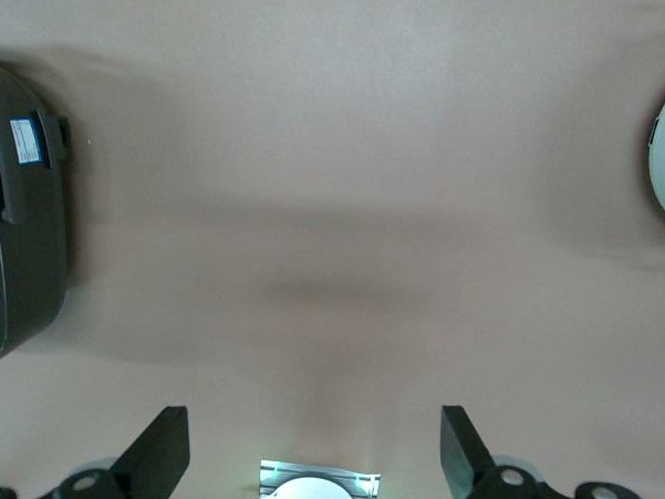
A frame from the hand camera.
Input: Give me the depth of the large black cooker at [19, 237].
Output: 46.4 cm or so.
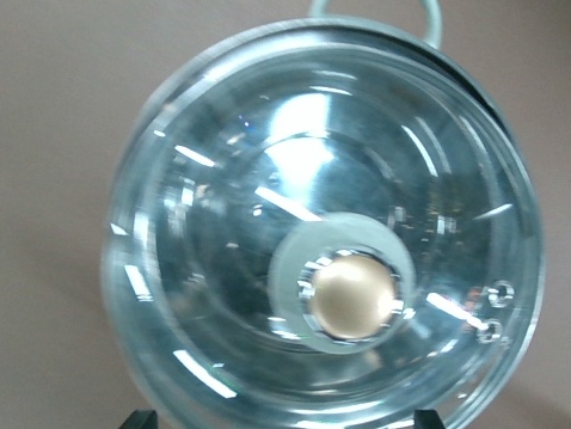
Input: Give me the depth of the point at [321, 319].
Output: 18.9 cm or so.
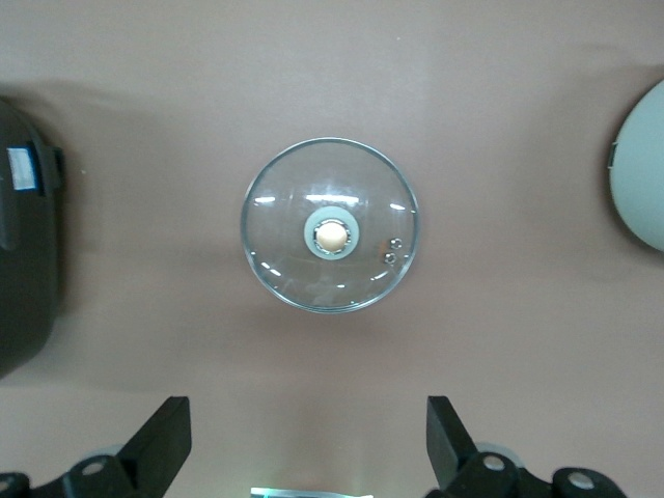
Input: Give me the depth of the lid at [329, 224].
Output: 48.6 cm or so.
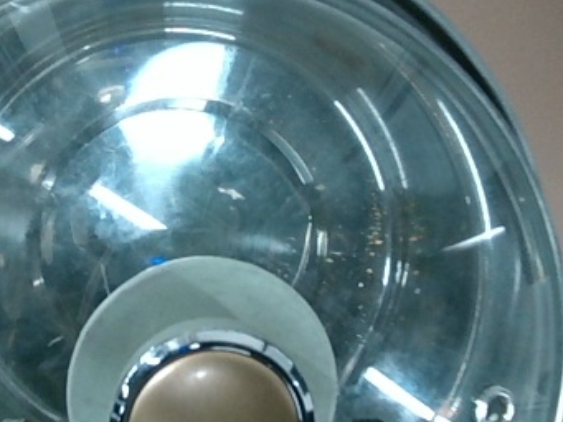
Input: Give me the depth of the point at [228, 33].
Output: 17.8 cm or so.
